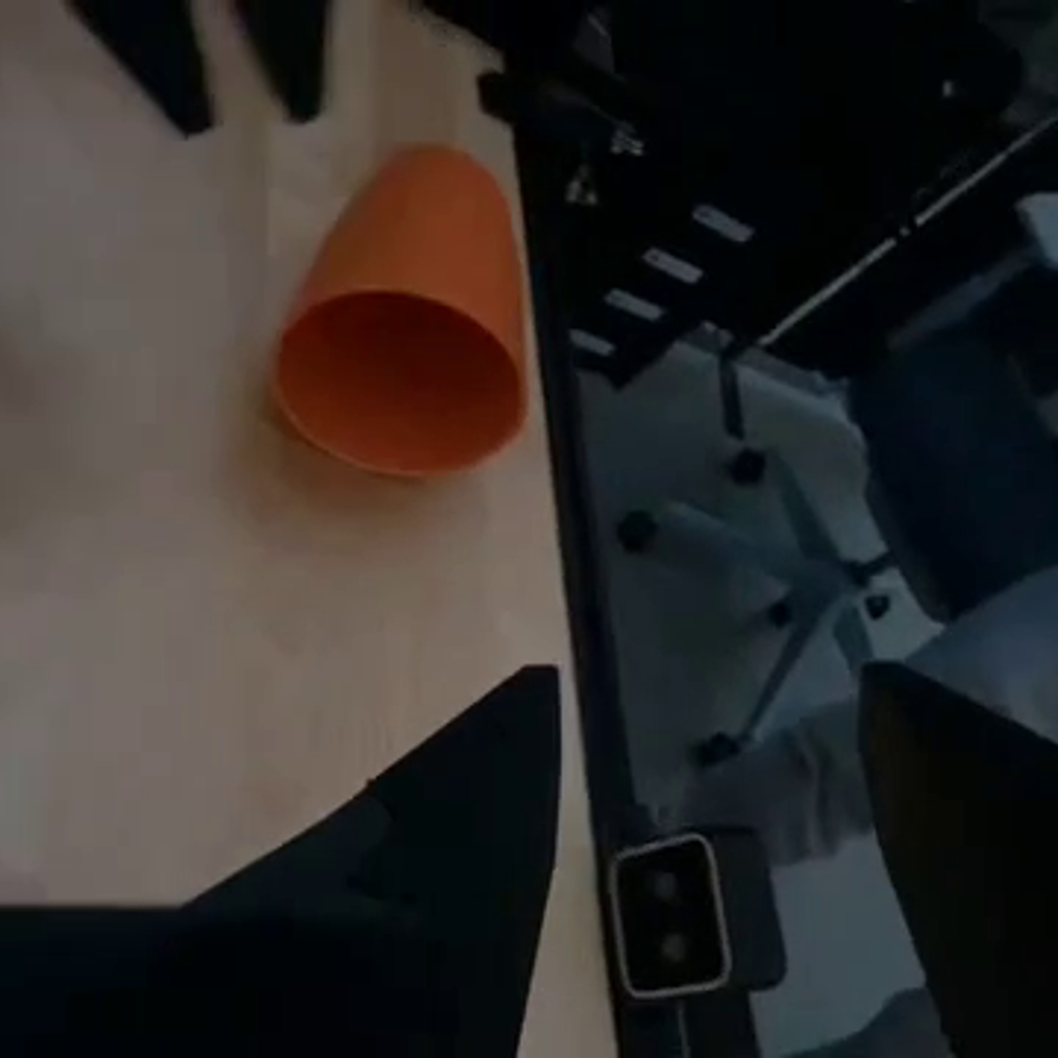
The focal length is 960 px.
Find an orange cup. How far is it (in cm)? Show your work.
Location: (398, 383)
Endpoints: (389, 161), (405, 475)
Apparent size = sqrt((405 - 389)^2 + (475 - 161)^2) = 314 px
Physical size: about 10.4 cm
Distance from the camera = focal length * physical size / apparent size = 960 * 10.4 / 314 = 31.8 cm
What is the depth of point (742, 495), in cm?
176.3
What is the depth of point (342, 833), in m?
0.066
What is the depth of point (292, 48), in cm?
20.7
